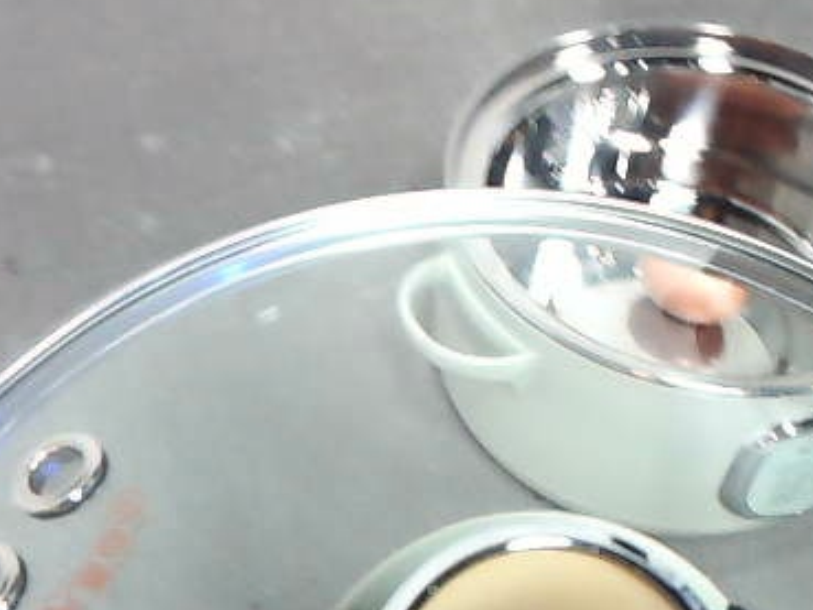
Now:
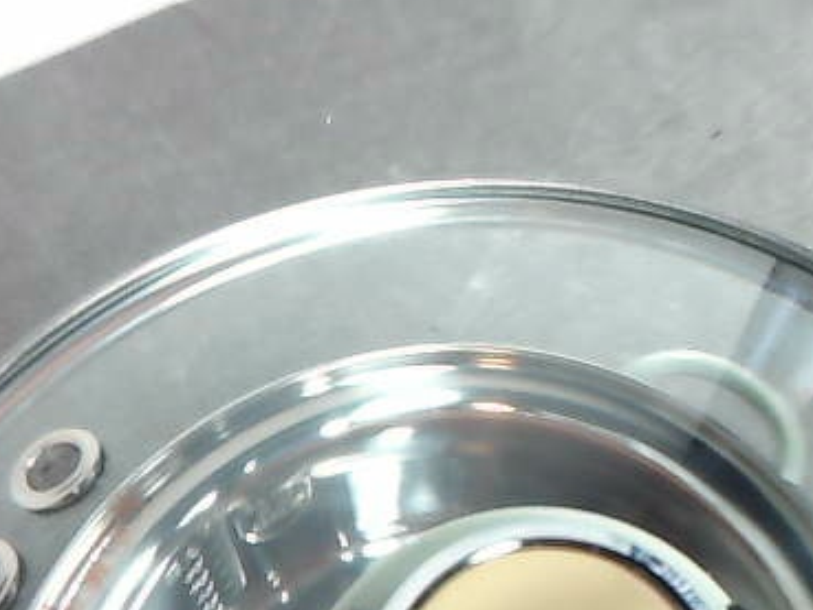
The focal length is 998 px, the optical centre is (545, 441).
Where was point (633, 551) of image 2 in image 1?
moved
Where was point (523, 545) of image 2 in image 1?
moved
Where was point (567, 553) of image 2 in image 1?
moved
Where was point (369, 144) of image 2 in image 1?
out of view
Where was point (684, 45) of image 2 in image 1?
out of view
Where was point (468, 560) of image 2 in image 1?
moved
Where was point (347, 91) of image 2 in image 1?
out of view
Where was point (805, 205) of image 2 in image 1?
out of view
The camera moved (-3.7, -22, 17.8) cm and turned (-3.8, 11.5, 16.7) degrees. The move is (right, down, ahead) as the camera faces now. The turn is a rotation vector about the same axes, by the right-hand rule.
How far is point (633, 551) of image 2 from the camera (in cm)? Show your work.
Match in image 1: it moved, so can't triangulate
Depth by eye ≈ 13.6 cm
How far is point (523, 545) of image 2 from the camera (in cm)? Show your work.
Match in image 1: it moved, so can't triangulate
Depth by eye ≈ 13.5 cm
